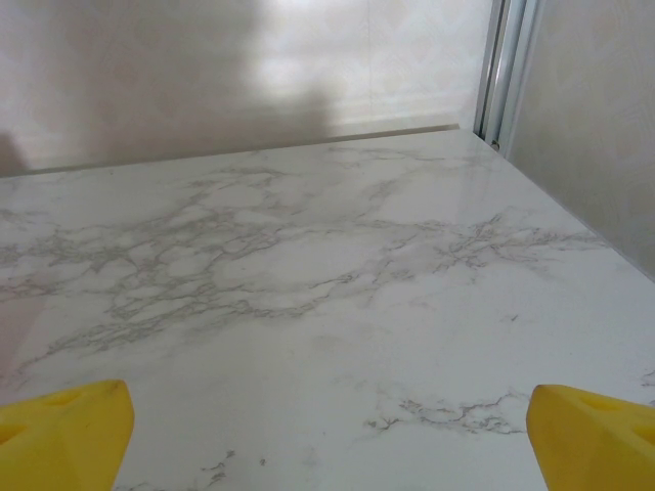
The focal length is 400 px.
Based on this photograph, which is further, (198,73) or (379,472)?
(198,73)

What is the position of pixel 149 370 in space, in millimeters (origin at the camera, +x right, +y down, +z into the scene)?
(-98, 67, 221)

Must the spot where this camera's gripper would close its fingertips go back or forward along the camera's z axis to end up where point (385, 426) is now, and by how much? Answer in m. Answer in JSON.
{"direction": "forward", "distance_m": 0.097}

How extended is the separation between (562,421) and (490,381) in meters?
0.135

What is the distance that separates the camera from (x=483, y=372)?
0.211 m

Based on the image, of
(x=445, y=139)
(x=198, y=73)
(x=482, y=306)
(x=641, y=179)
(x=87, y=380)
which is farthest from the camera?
(x=445, y=139)

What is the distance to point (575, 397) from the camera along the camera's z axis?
81mm

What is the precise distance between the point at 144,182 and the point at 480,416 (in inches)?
14.44

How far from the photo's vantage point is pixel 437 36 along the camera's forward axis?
446mm

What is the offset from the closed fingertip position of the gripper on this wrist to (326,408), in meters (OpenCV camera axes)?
(-0.001, 0.043, 0.106)

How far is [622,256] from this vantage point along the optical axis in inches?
11.17

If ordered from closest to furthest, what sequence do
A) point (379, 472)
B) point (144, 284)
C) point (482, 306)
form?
1. point (379, 472)
2. point (482, 306)
3. point (144, 284)

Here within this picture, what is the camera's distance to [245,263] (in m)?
0.294

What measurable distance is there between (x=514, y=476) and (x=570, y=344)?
8.9 cm

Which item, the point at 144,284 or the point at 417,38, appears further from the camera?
the point at 417,38

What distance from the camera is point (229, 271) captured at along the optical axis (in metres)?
0.287

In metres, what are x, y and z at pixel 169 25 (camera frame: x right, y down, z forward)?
(-0.157, -0.222, 0.396)

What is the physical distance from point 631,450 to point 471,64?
0.493 meters

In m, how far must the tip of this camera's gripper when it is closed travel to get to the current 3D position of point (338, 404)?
0.115

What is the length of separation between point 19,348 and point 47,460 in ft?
0.719

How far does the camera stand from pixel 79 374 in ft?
0.726

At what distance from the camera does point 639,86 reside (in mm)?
311

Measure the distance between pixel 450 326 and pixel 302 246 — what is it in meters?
0.126

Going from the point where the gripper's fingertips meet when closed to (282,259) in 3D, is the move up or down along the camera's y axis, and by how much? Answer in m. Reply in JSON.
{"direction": "up", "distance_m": 0.028}

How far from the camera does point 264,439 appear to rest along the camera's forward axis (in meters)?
0.187

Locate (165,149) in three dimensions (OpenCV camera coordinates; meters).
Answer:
(-0.189, -0.115, 0.467)

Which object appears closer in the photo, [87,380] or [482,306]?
[87,380]
